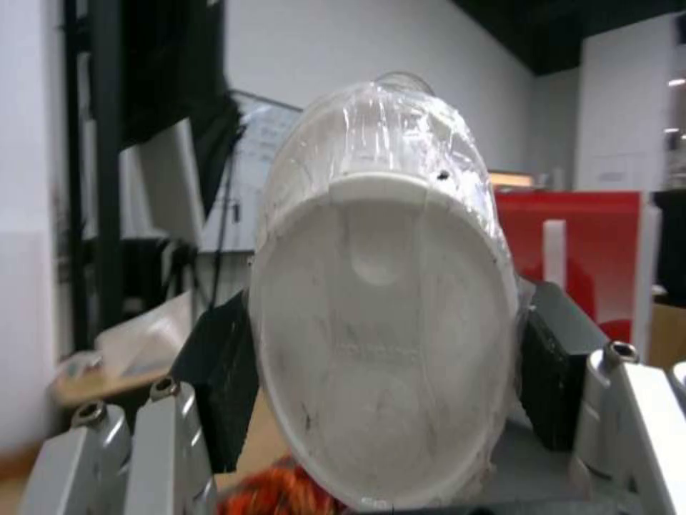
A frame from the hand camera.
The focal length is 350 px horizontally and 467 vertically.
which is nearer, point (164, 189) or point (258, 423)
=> Point (258, 423) is closer.
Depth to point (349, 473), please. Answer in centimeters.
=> Depth: 11.4cm.
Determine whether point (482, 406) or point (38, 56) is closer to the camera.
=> Point (482, 406) sits closer.
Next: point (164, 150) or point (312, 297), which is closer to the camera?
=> Point (312, 297), I think.
